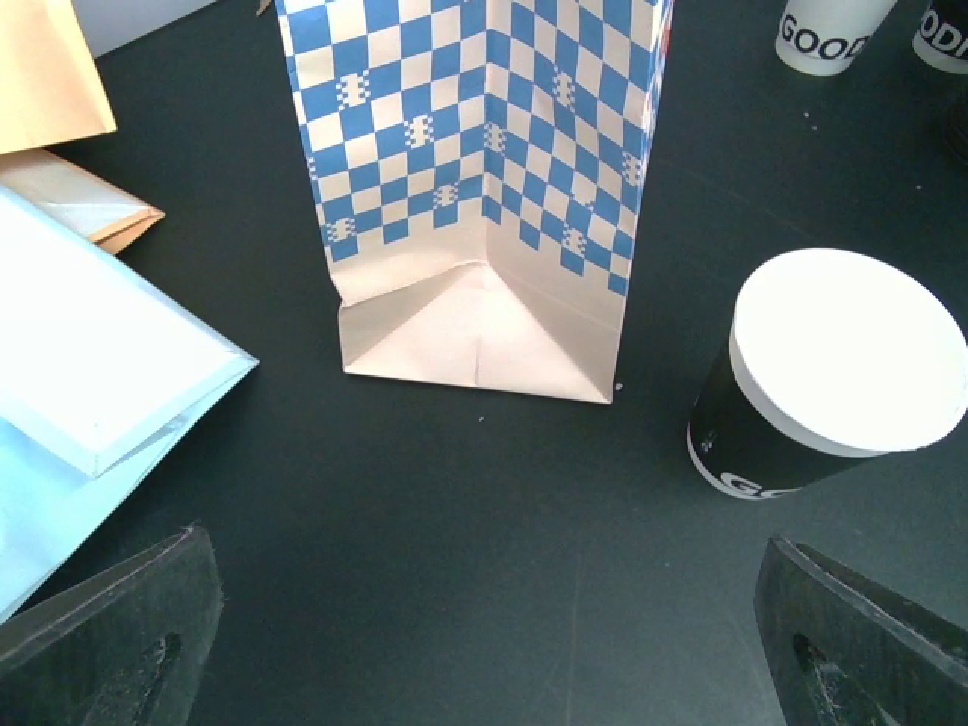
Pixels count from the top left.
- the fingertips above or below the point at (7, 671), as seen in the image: Above.
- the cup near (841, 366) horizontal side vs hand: Right.
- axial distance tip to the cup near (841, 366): 12.8 centimeters.
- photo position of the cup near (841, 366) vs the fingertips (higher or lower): Higher.
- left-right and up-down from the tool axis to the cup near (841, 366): 13.1 centimeters right / 2.4 centimeters down.
